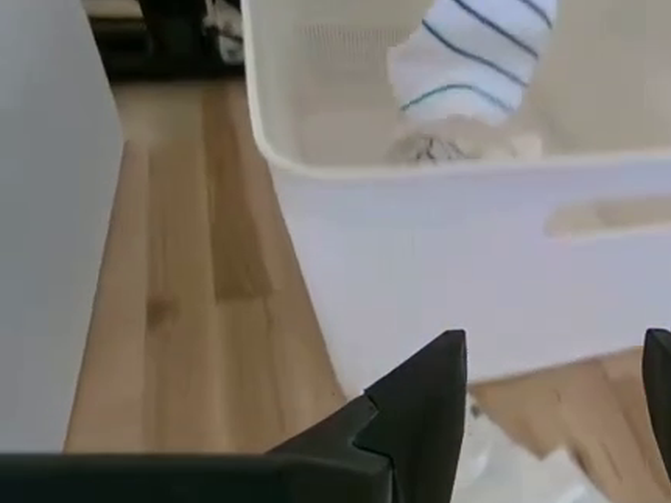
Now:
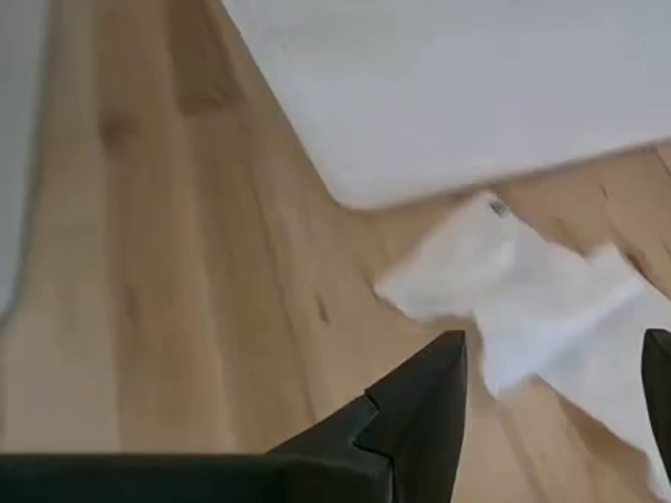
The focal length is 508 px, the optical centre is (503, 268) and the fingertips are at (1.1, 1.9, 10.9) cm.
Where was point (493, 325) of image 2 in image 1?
out of view
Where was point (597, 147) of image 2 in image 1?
[555, 356]
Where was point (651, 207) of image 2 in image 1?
[595, 412]
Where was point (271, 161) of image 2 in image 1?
[291, 347]
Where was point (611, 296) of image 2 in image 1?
[561, 497]
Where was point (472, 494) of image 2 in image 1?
out of view
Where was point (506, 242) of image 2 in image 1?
[481, 445]
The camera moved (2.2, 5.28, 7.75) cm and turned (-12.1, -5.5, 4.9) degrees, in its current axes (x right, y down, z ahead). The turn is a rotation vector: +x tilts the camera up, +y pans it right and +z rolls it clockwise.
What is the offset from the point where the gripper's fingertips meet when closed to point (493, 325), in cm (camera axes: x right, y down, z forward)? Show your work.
Same point in image 1: out of view, so can't triangulate
Depth by eye ≈ 23.2 cm
Right of the camera = (x - centre x) * depth / focal length = (493 - 503) * 23.2 / 508 = -0.5 cm
Down from the camera = (y - centre y) * depth / focal length = (325 - 268) * 23.2 / 508 = 2.6 cm
From the fingertips = (right, down, depth) - fingertips = (-0.5, 2.6, 23.2) - (1.1, 1.9, 10.9) = (-1.6, 0.7, 12.3) cm
Between the fingers? no
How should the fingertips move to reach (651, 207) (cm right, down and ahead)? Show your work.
Same point in image 1: (595, 412)
Lens distortion: small
Without the rotation = (595, 412) rotated by (12.1, 5.5, -4.9) degrees = (650, 293)
Disparity in y = 293 - 207 = 86 px
Pixels from centre = 293 - 268 = 25 px
Depth = (focal length * move down - pixels from centre * move ahead) / disparity = (508 * 5.28 - 25 * 7.75) / 86 = (2682.24 - 193.75) / 86 = 2488.49 / 86 = 28.9 cm
Right of the camera = (x - centre x) * depth / focal length = (651 - 503) * 28.9 / 508 = 8.4 cm
Down from the camera = (y - centre y) * depth / focal length = (207 - 268) * 28.9 / 508 = -3.5 cm
From the fingertips = (right, down, depth) - fingertips = (8.4, -3.5, 28.9) - (1.1, 1.9, 10.9) = (7.3, -5.4, 18.0) cm
Between the fingers? no
